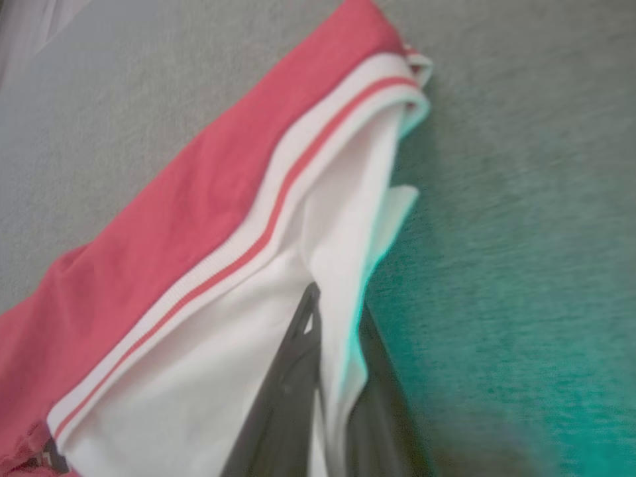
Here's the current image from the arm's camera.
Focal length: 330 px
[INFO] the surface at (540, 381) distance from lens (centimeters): 7.5
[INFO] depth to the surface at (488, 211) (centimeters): 8.7
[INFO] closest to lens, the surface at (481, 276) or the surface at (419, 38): surface at (481, 276)
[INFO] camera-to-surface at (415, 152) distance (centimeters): 9.9
